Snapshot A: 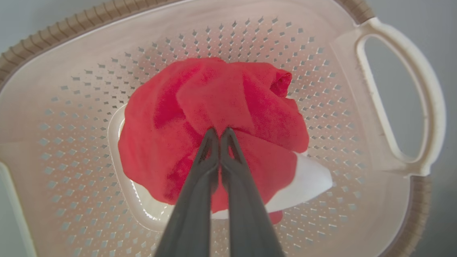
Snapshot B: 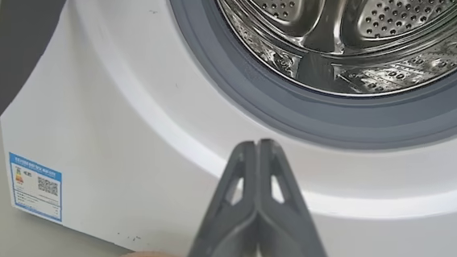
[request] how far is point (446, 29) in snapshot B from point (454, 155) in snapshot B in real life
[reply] 37.9 centimeters
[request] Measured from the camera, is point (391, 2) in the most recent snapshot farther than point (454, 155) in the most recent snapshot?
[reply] Yep
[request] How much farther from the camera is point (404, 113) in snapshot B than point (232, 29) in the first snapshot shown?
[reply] 20.2 centimeters
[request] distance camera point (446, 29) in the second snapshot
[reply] 65.3 centimeters
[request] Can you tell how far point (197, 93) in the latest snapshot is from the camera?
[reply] 40.3 centimeters
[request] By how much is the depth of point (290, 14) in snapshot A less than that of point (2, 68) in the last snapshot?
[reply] 12.9 centimeters
